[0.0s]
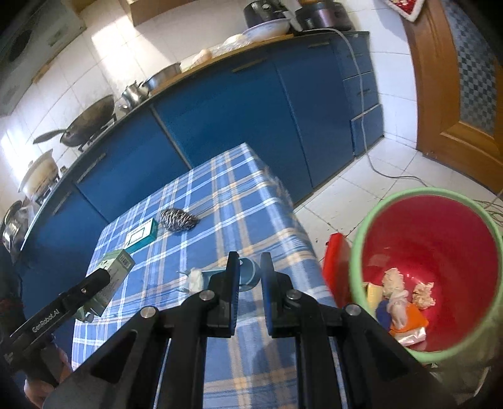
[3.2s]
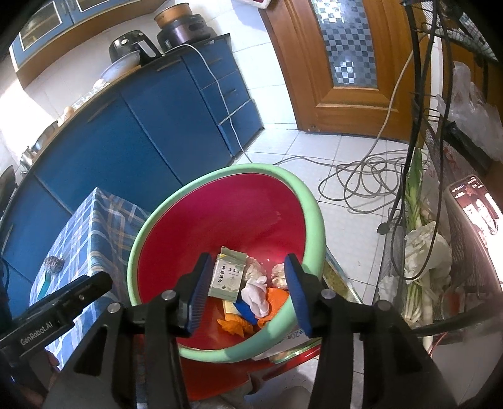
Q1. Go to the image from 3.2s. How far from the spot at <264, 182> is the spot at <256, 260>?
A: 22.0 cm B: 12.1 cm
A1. A

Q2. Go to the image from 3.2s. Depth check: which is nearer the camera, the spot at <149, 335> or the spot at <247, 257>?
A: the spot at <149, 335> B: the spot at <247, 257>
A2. A

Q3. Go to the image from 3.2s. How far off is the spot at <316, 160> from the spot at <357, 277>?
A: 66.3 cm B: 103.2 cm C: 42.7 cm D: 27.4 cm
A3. A

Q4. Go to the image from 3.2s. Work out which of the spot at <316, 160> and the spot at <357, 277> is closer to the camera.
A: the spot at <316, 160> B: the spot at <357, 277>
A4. B

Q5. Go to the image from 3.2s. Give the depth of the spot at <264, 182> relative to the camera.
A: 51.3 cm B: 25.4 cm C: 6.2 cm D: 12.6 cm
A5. B

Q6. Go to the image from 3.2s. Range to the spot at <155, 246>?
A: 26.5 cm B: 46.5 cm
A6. A

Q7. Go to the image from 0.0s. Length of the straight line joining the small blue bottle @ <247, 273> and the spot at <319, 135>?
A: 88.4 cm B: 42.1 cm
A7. A

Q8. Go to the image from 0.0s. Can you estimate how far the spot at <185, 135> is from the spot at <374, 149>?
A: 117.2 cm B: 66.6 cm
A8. A

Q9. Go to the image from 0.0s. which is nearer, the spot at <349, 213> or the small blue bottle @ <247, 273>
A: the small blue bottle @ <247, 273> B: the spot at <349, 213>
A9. A

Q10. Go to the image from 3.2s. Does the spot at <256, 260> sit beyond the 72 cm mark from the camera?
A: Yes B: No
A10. B

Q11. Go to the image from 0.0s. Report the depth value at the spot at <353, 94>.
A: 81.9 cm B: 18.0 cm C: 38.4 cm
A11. A

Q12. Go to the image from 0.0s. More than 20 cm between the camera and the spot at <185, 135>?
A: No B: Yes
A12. B

